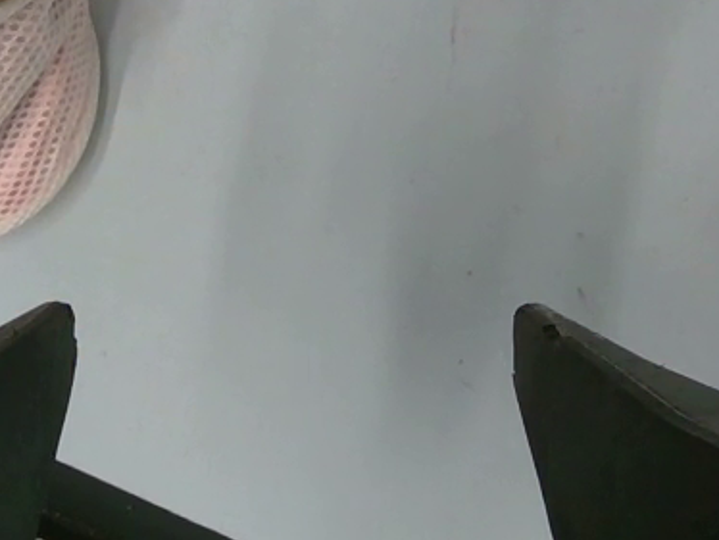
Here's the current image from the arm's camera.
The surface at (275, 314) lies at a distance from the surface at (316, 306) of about 2 cm.
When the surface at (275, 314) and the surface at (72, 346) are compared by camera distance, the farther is the surface at (275, 314).
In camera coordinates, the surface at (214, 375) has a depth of 32 cm.
